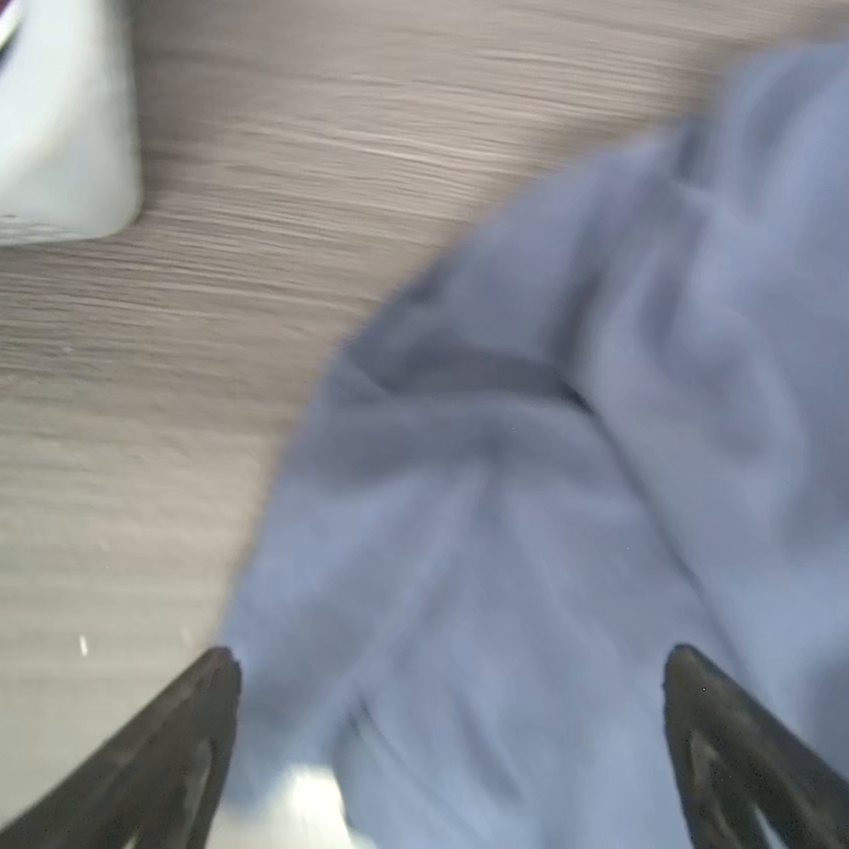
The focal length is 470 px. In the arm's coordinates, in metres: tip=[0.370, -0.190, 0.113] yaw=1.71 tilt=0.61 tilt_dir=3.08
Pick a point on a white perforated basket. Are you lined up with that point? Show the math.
White perforated basket: at (25, 169)
Going straight down, the gripper lands at: (404, 573)
Offset right in the picture ~ -0.086 m
Offset up in the picture ~ 0.098 m
Picture right, in the arm's axes = (cos(yaw), sin(yaw)) = (cos(1.71), sin(1.71)) = (-0.139, 0.990)
Picture up, in the arm's axes = (-sin(yaw), cos(yaw)) = (-0.990, -0.139)
Move = offset right * picture right + offset up * picture up = -0.086 * (-0.139, 0.990) + 0.098 * (-0.990, -0.139) = (-0.085, -0.099) m
New position = tip + move = (0.370, -0.190) + (-0.085, -0.099) = (0.285, -0.289) m
Distance to move = sqrt((-0.085)**2 + (-0.099)**2) = 0.130 m
Lined up (within 0.02 m)? 0.130 >= 0.02, so no
